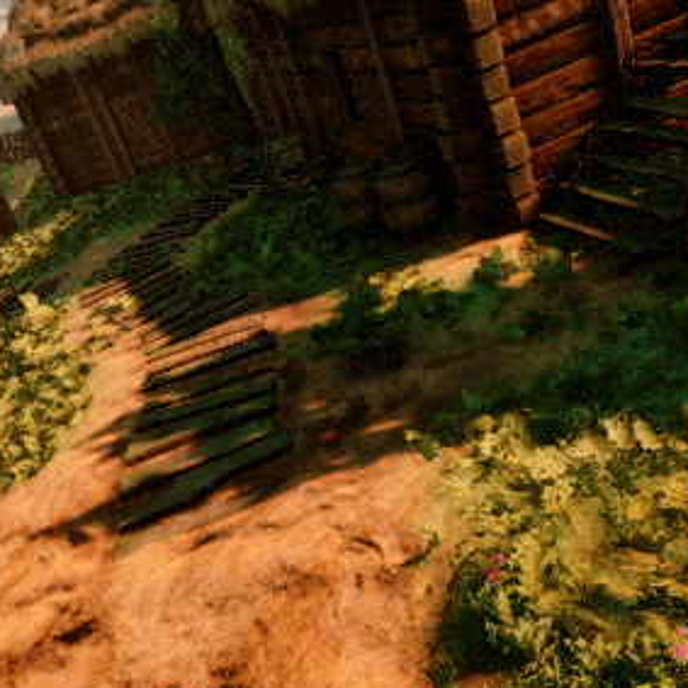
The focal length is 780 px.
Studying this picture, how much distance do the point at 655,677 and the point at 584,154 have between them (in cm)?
707

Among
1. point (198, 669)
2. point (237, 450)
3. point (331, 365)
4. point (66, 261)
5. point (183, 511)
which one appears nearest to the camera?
point (198, 669)

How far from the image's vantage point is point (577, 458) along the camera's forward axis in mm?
4829

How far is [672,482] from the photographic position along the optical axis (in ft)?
14.4

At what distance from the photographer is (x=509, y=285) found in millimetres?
7852

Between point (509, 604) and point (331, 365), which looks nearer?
point (509, 604)

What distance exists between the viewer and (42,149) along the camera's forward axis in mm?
21311

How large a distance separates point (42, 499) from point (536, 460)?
4.56 m

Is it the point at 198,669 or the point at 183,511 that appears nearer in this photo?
the point at 198,669

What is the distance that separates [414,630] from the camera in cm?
411

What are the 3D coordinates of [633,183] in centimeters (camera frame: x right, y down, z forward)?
(324, -183, 906)

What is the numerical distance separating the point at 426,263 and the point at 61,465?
4512 millimetres

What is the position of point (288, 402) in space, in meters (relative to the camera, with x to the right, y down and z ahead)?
(-0.54, 0.53, 7.18)

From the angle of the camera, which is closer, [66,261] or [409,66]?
[409,66]

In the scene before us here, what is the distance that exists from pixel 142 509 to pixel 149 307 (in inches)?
204

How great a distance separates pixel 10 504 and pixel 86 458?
80cm

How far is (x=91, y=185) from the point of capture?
21.9m

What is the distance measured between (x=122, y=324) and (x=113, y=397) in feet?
6.94

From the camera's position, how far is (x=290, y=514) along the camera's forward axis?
520 cm

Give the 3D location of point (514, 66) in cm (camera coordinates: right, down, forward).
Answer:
(184, -306, 868)

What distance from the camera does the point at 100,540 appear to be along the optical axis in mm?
6101

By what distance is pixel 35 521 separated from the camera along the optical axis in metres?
6.72

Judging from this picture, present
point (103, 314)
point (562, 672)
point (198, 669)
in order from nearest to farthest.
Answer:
1. point (562, 672)
2. point (198, 669)
3. point (103, 314)
